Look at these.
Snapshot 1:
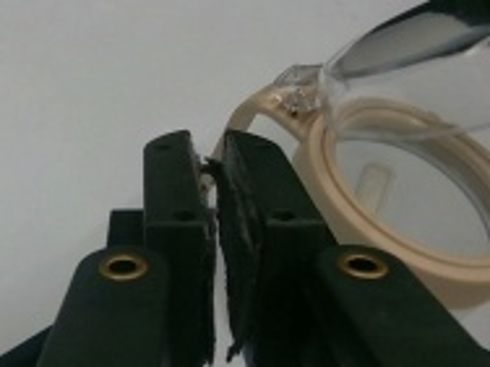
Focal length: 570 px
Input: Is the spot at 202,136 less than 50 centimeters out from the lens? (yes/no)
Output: yes
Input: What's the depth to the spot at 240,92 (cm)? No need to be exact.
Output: The spot at 240,92 sits about 36 centimeters away.
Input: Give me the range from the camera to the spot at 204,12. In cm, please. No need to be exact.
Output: About 42 centimeters from the camera.
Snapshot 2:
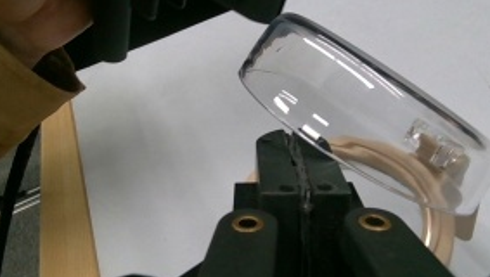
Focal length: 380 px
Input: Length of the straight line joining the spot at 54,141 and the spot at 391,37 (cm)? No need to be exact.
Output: That's roughly 35 centimeters.
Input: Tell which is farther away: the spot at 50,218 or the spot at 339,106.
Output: I think the spot at 50,218.
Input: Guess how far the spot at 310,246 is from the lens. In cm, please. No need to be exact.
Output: Roughly 8 centimeters.
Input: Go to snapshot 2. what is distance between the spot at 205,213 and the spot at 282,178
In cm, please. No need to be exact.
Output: It's about 19 centimeters.
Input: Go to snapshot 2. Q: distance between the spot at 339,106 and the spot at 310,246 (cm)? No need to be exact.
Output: Somewhere around 4 centimeters.
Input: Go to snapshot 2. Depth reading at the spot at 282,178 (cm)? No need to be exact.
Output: Roughly 8 centimeters.
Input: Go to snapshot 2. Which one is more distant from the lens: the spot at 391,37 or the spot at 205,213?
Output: The spot at 391,37 is the more distant one.
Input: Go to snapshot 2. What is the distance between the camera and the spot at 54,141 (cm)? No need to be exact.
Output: Maybe 37 centimeters.
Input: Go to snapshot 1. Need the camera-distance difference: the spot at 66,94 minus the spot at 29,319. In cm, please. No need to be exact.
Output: 9 centimeters.
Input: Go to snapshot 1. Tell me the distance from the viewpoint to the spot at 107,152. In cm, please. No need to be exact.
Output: 29 centimeters or so.
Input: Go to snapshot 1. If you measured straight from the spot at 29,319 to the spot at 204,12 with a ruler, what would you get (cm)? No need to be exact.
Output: About 28 centimeters apart.
